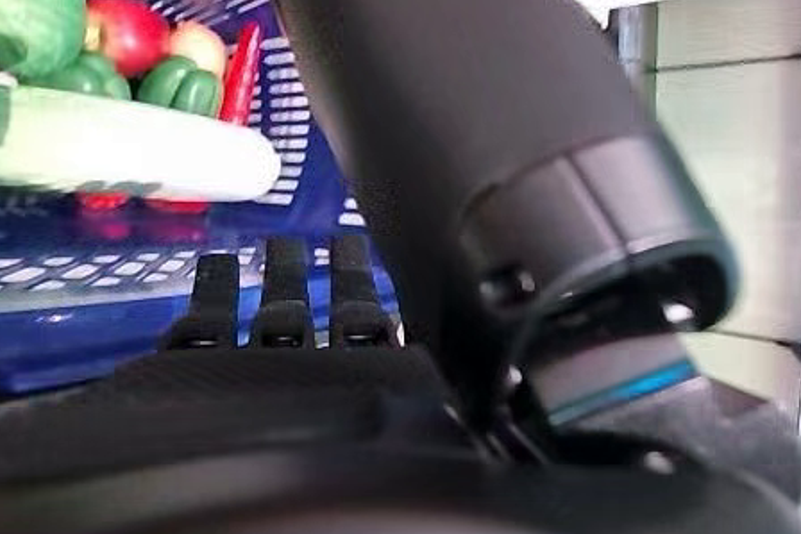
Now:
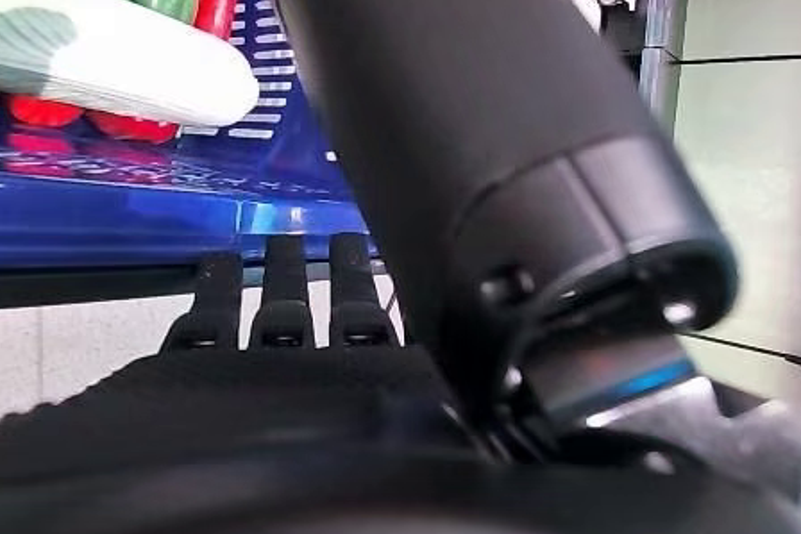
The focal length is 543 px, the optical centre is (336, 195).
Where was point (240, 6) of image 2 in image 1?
[256, 89]
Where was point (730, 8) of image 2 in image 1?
[697, 17]
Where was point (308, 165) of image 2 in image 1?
[327, 226]
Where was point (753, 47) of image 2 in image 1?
[721, 53]
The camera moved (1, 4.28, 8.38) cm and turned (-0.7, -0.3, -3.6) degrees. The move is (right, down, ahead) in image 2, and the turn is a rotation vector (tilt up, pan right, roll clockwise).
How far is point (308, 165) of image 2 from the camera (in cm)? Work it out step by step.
In image 1: (327, 226)
Lens distortion: small
Without the rotation = (327, 226) rotated by (0.7, 0.3, 3.6) degrees = (328, 219)
Disparity in y = 219 - 165 = 54 px
Pixels from centre = 219 - 195 = 24 px
Depth = (focal length * move down - pixels from centre * move ahead) / disparity = (543 * 4.28 - 24 * 8.38) / 54 = (2324.04 - 201.12) / 54 = 2122.92 / 54 = 39.3 cm
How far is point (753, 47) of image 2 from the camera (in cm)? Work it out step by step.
In image 1: (721, 53)
Lens distortion: small
Without the rotation = (721, 53) rotated by (0.7, 0.3, 3.6) degrees = (735, 70)
Disparity in y = 70 - 47 = 23 px
Pixels from centre = 70 - 195 = -125 px
Depth = (focal length * move down - pixels from centre * move ahead) / disparity = (543 * 4.28 - (-125) * 8.38) / 23 = (2324.04 - (-1047.5)) / 23 = 3371.54 / 23 = 146.6 cm
